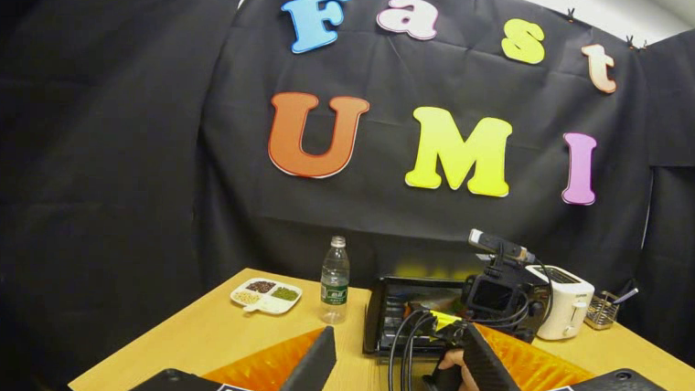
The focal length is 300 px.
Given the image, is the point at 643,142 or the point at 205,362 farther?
the point at 643,142

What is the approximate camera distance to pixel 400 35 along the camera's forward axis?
84.3 cm

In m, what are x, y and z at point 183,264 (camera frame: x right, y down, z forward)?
(-0.550, 0.242, 0.825)

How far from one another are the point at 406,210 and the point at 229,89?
2.381ft

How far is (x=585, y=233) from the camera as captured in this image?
2.453 ft

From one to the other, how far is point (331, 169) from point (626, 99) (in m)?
1.208

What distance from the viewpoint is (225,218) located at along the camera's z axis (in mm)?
907

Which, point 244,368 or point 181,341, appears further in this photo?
point 181,341

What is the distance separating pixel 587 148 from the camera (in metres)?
0.738

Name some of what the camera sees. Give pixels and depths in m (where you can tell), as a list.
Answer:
- oven (397, 308): 0.448 m
- water bottle (334, 280)
- white toaster (564, 301): 0.432 m
- divided snack dish (267, 295): 0.635 m
- small wire basket (604, 311)
- counter (191, 335): 0.433 m

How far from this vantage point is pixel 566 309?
1.407 ft

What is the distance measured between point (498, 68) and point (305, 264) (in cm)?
97.0

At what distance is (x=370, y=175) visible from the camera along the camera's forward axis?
2.799 feet

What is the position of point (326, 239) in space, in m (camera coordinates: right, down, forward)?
(-0.064, 0.148, 0.860)

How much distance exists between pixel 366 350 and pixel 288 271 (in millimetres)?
494

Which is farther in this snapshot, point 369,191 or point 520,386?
point 369,191

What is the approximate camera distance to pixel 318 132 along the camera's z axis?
87.4 centimetres

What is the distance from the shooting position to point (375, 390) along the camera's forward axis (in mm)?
357
